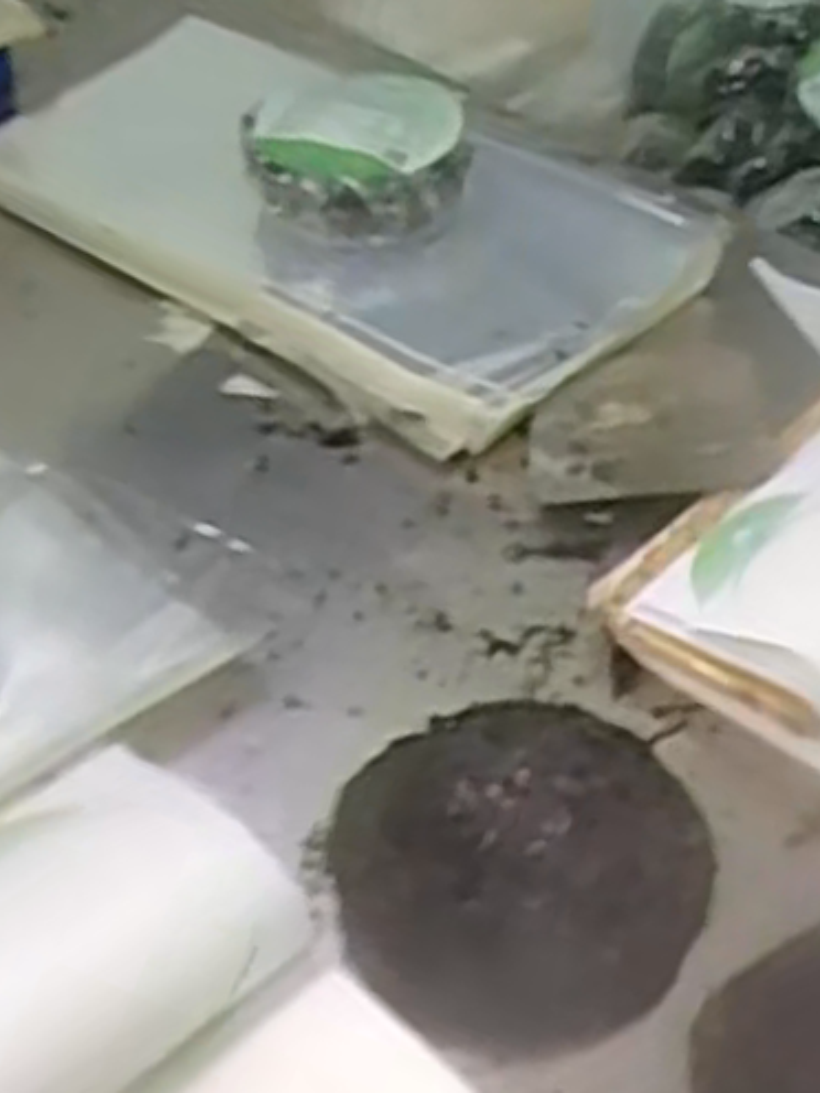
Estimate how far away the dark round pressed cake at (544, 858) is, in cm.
83.8
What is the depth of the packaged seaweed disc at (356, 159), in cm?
121.5
